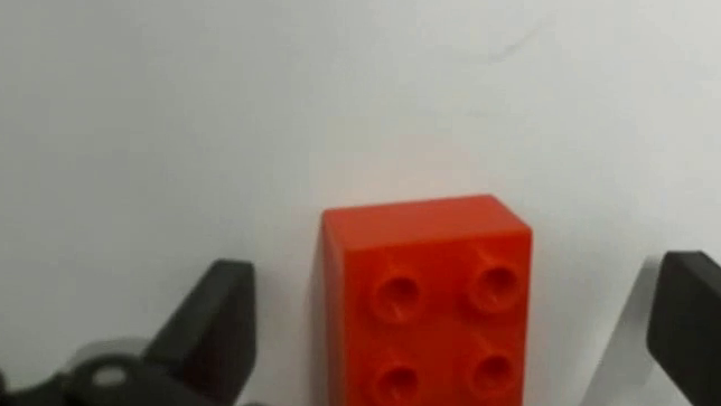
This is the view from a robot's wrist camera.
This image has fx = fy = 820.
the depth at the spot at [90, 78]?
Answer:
Approximately 14 centimetres.
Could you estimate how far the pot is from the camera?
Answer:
I can't spot any pot.
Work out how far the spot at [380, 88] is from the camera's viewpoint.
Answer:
The camera is 16 centimetres from the spot at [380, 88].
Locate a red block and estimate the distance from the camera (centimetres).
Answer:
[431, 333], 14 centimetres
